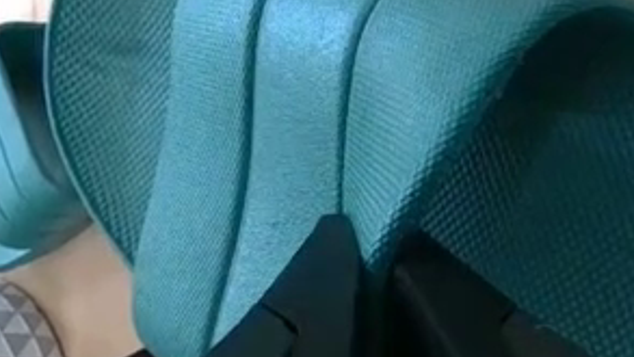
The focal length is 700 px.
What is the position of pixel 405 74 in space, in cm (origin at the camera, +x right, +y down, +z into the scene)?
(1.2, -1.4, 9.2)

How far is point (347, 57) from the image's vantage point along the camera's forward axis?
99mm

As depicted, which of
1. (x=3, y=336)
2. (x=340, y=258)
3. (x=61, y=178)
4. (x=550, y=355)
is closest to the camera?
(x=550, y=355)

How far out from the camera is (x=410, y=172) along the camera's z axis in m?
0.089

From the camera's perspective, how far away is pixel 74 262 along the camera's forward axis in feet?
1.354

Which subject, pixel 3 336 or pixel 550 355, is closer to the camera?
pixel 550 355

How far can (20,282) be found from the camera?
43.5 cm

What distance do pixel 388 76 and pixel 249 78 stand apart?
2.9 centimetres

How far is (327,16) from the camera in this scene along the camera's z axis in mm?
103

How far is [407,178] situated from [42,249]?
0.345 metres

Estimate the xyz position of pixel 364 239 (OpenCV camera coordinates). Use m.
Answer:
(0.006, 0.008, 0.096)

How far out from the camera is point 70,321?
0.421 m

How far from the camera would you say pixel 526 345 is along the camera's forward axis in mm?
67

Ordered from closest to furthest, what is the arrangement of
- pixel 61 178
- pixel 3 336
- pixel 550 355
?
1. pixel 550 355
2. pixel 61 178
3. pixel 3 336

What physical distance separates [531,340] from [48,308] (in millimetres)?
407

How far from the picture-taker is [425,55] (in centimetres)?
9.1

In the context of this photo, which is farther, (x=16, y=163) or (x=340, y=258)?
(x=16, y=163)

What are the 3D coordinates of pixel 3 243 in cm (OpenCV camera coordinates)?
(-16.6, 3.4, 37.1)

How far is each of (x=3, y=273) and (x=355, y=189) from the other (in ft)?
1.321

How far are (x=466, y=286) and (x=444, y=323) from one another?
10 mm

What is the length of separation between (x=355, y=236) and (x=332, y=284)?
18 millimetres

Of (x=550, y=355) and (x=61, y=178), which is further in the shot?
(x=61, y=178)

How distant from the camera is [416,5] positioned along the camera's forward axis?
97 millimetres
